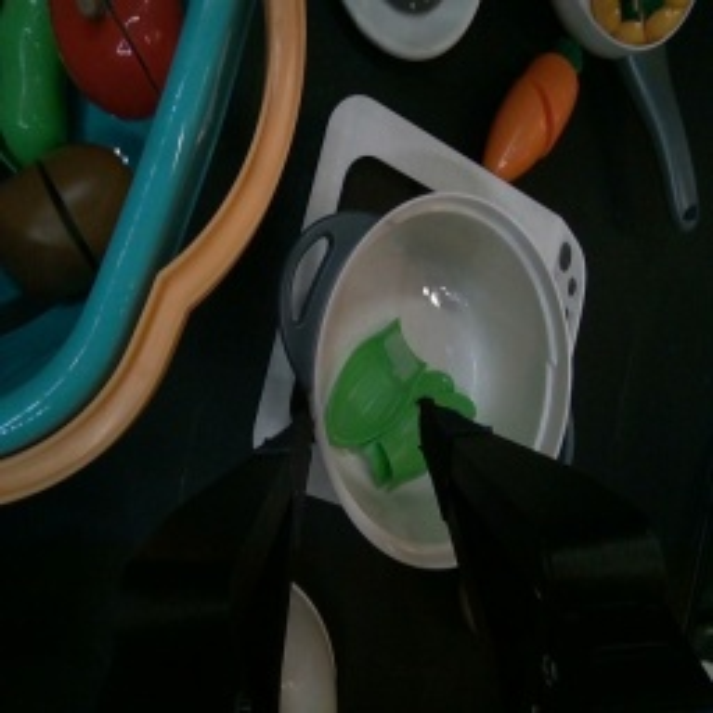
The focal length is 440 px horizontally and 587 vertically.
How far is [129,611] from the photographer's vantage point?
0.226ft

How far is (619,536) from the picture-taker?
0.073 metres

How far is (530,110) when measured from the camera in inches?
10.93

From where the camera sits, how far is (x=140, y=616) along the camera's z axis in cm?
6.9
